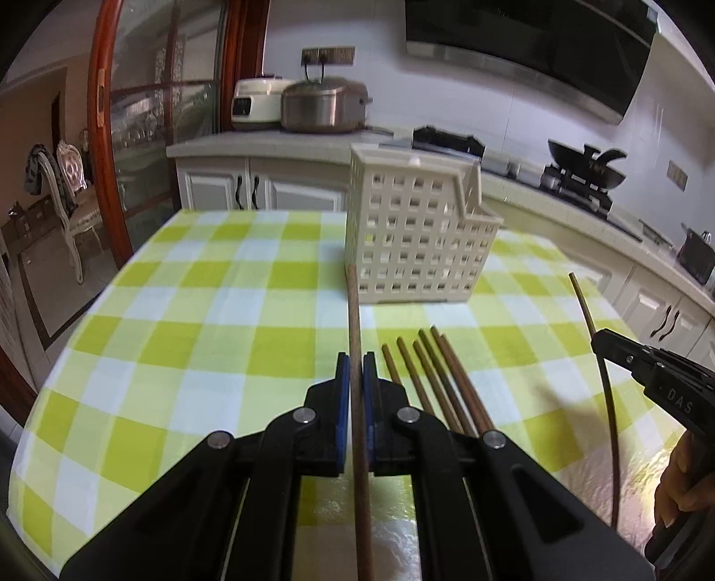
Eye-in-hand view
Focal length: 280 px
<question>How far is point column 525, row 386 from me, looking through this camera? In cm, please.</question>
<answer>21.4 cm</answer>
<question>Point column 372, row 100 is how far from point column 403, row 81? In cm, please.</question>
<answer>15.9 cm</answer>
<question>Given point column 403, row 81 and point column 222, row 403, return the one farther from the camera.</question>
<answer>point column 403, row 81</answer>
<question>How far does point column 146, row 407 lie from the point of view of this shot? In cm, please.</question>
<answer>15.9 cm</answer>
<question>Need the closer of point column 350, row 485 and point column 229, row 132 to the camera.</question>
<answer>point column 350, row 485</answer>
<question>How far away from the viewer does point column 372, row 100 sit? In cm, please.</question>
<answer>97.5 cm</answer>
